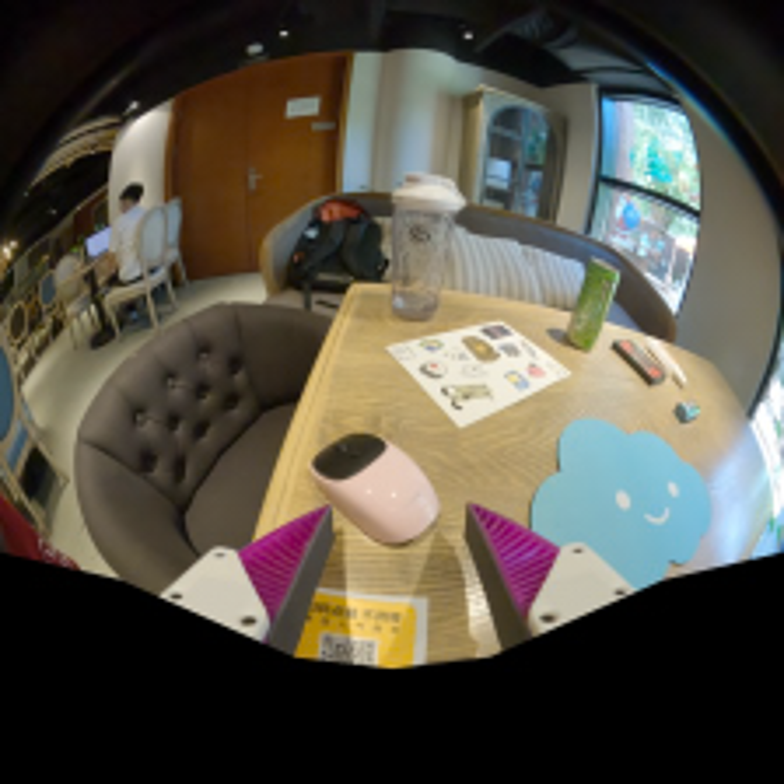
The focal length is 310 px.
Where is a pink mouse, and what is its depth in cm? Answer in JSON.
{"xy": [372, 484], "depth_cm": 20.4}
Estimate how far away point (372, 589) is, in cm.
17.5
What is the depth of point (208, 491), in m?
0.497
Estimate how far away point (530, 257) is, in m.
1.203
